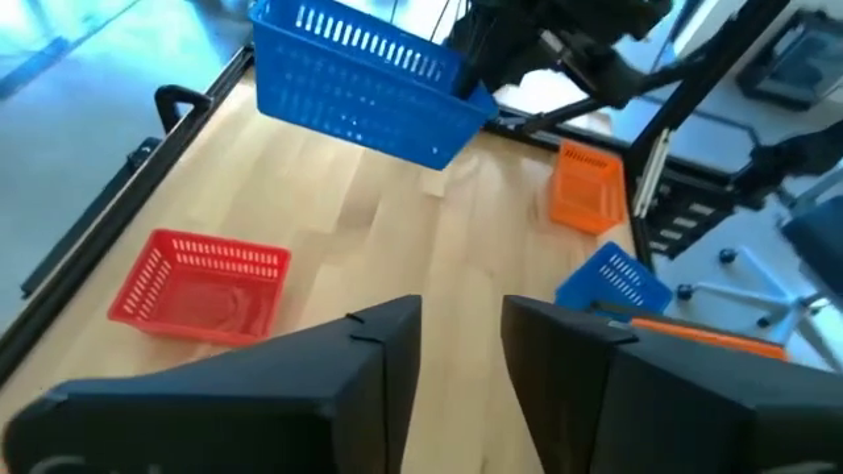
The real width of the orange basket located at (586, 192) is roughly 13 cm.
The z-distance from the camera to the red basket located at (200, 291) is 50 cm.
The blue basket located at (352, 78) and the orange basket located at (586, 192) differ in depth, and the closer of them is the blue basket.
distance from the blue basket located at (352, 78) to the red basket located at (200, 291) is roughly 35 cm
